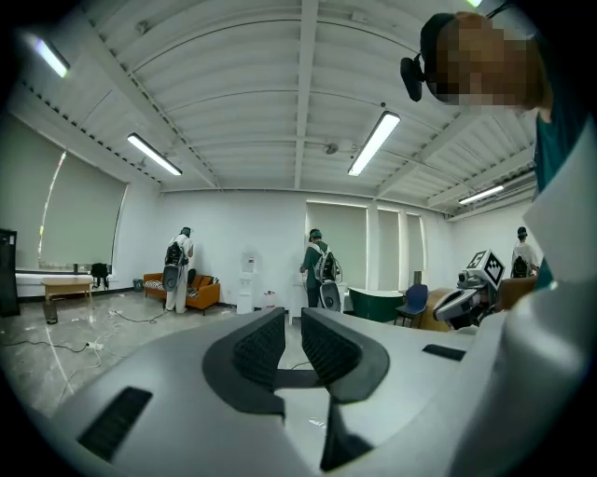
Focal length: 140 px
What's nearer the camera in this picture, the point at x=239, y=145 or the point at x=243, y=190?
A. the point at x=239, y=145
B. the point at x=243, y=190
A.
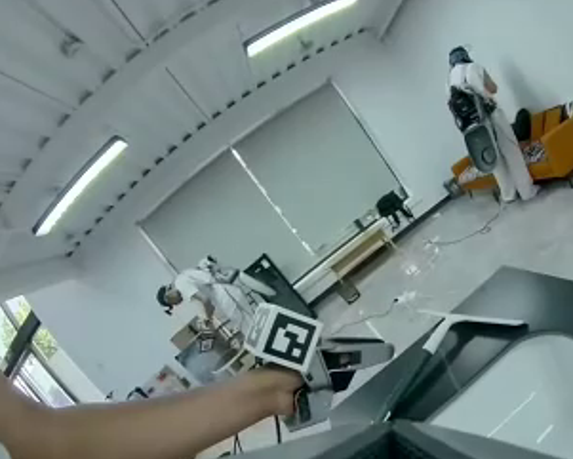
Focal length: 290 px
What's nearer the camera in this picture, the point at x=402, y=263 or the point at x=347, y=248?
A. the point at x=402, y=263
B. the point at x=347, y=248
A.
